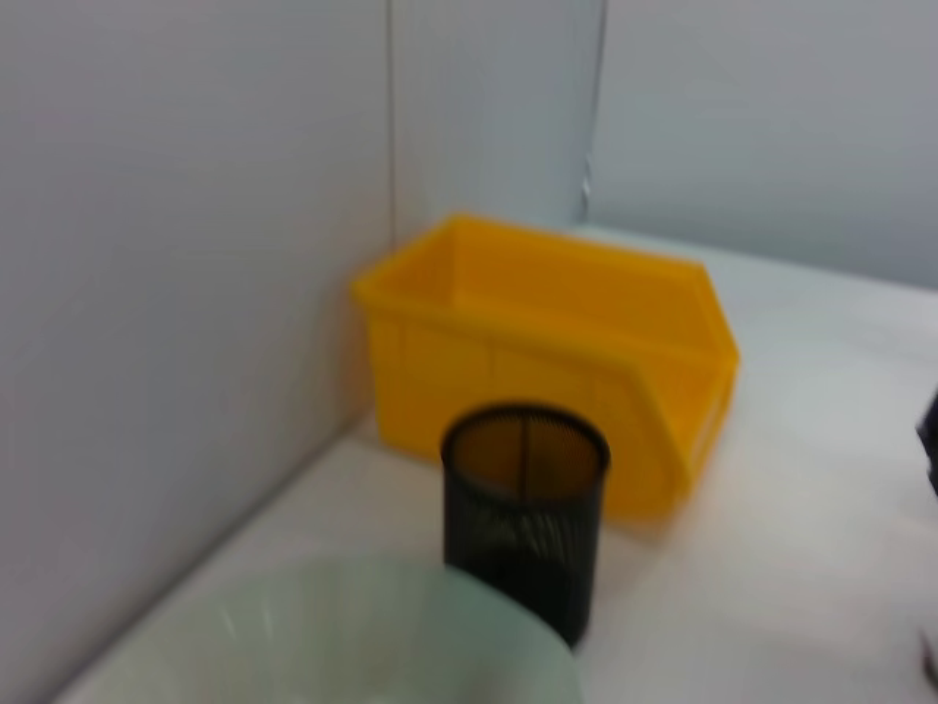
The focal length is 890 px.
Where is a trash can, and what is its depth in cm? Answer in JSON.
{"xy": [522, 536], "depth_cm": 41.1}
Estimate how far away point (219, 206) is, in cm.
45.0
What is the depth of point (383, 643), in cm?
43.0
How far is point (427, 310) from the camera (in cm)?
53.0
